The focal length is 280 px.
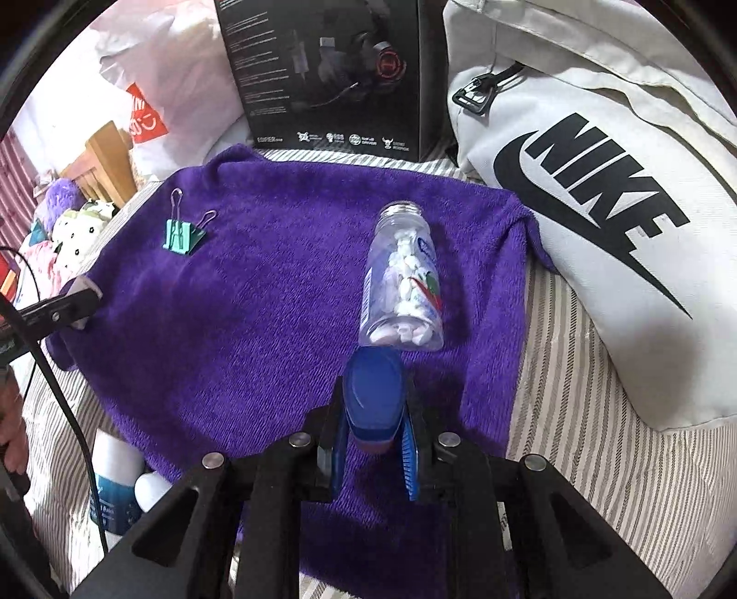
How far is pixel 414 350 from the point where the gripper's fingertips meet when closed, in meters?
0.03

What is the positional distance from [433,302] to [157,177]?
0.43m

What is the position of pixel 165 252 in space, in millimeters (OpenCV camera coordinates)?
(-186, -54, 197)

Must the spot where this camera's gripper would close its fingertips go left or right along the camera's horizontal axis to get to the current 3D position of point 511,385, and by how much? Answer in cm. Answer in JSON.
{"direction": "right", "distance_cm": 4.9}

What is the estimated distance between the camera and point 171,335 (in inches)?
6.01

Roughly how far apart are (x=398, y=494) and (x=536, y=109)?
0.695ft

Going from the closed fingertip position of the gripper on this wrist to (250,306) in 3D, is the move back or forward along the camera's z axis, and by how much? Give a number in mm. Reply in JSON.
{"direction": "forward", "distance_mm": 30}

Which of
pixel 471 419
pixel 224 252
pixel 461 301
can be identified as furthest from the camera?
pixel 224 252

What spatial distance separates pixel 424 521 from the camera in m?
0.09

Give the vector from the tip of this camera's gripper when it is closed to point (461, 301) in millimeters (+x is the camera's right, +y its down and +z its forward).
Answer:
(45, -43, 17)

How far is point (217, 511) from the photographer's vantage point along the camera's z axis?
0.158 feet

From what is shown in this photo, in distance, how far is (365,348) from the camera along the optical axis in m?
0.11

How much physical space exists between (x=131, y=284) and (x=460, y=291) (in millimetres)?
266

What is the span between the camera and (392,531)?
92mm

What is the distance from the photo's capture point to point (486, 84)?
140 mm

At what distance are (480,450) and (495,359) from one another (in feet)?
0.14

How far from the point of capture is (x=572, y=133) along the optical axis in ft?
0.32

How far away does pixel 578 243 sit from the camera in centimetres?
11.7

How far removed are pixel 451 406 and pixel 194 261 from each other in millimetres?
203

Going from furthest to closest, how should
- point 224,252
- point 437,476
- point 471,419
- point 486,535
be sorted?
point 224,252 → point 471,419 → point 437,476 → point 486,535

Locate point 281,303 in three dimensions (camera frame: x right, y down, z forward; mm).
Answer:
(-54, -6, 158)

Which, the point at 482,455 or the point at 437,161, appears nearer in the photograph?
the point at 482,455

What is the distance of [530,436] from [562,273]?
9.8 cm

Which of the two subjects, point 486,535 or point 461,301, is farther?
point 461,301

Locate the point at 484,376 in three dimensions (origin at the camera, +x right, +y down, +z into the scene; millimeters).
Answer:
(43, 25, 104)

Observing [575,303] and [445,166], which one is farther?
[445,166]

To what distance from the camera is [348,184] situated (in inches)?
6.99
